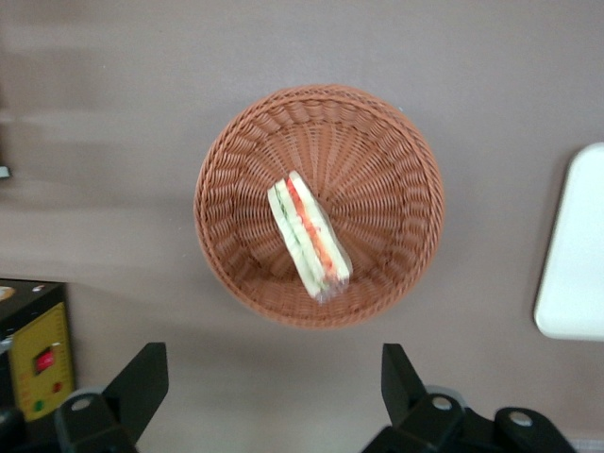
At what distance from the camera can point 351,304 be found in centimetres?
47.7

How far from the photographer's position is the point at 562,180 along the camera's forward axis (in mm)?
471

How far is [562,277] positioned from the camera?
0.503 m

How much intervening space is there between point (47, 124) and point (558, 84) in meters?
0.636

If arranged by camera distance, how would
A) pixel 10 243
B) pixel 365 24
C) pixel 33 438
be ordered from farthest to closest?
pixel 10 243, pixel 365 24, pixel 33 438

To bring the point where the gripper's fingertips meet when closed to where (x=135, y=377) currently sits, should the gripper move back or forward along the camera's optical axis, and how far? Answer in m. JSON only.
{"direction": "back", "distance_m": 0.043}

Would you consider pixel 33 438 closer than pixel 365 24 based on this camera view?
Yes

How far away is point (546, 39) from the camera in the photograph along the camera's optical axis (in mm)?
429

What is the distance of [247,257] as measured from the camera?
48.8 centimetres

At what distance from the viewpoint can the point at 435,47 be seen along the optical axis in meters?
0.433

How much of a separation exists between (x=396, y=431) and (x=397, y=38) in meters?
0.451

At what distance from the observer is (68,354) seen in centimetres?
53.0

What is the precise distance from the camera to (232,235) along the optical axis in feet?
1.561

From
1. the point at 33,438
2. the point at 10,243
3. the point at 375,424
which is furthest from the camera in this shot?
the point at 375,424

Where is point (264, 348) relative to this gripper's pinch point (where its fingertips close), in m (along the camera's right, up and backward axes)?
(-0.047, -0.121, -0.377)

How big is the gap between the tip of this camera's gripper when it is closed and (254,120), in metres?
0.306

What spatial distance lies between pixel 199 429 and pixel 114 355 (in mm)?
179

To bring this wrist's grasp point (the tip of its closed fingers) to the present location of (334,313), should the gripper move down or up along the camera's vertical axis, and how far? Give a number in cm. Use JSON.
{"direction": "down", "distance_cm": 5.4}

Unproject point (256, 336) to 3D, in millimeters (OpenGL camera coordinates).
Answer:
(-71, -154, -536)

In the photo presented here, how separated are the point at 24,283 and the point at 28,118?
0.220 metres

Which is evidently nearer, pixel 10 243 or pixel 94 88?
pixel 94 88

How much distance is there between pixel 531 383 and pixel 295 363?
0.358 metres

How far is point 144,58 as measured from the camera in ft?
1.446

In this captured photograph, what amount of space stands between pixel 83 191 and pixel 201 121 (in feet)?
0.612

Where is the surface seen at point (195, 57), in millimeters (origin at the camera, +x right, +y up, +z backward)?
(-131, 211, -440)

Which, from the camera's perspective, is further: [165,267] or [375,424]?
[375,424]

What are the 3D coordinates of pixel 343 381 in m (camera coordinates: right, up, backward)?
(0.060, -0.228, -0.553)
